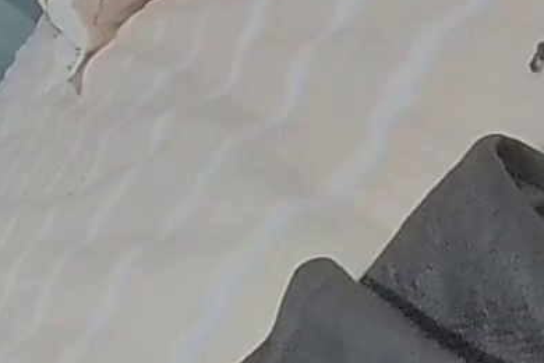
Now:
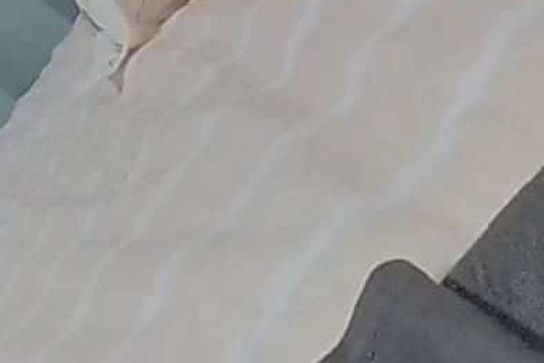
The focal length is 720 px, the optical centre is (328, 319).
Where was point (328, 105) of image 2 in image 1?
[269, 110]
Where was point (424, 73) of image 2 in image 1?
[357, 79]
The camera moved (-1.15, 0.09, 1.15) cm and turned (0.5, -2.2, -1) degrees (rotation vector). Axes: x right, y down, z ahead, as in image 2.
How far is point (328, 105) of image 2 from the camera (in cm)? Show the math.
Match in image 1: (269, 110)
Lens distortion: small
Without the rotation = (269, 110) rotated by (-0.5, 2.2, 1) degrees = (300, 117)
Disparity in x = 300 - 328 = -28 px
Pixels from centre = 300 - 328 = -28 px
Depth = (focal length * move right - pixels from centre * move ahead) / disparity = (720 * (-1.15) - (-28) * 1.15) / (-28) = (-828 - (-32.2)) / (-28) = -795.8 / (-28) = 28.4 cm
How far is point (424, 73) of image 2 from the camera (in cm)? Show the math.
Match in image 1: (357, 79)
Lens distortion: too large to triangulate
Depth ~ 23.8 cm
